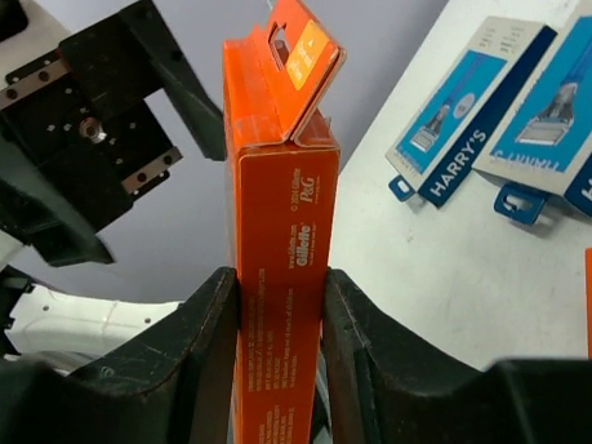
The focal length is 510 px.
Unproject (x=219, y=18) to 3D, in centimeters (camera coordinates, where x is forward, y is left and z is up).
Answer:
(74.0, 11.3, 30.2)

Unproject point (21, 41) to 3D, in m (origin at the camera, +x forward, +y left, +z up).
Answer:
(0.281, 0.157, 0.103)

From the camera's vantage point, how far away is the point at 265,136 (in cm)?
11.9

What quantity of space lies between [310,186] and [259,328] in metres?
0.046

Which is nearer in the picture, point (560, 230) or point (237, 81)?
point (237, 81)

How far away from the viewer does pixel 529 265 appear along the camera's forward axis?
379 millimetres

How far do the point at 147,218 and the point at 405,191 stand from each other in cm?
44.3

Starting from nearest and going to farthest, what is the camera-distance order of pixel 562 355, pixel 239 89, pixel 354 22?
pixel 239 89 < pixel 562 355 < pixel 354 22

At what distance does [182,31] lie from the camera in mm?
735

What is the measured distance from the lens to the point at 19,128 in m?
0.286

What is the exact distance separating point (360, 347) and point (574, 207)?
12.17 inches

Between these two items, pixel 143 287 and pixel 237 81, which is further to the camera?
pixel 143 287

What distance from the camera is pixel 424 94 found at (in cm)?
66.7

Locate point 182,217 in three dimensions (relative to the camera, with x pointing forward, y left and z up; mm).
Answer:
(819, 184, 8)

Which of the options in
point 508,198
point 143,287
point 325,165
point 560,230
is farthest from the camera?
point 143,287

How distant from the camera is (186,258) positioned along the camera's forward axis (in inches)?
33.15

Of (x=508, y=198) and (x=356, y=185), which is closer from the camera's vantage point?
(x=508, y=198)

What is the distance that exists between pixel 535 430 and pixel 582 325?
33.5 cm

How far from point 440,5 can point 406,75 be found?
149 millimetres

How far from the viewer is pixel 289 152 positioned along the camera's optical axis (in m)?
0.115

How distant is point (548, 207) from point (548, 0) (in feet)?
0.861

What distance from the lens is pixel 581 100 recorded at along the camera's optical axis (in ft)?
1.194

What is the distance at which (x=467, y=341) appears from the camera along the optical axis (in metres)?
0.398
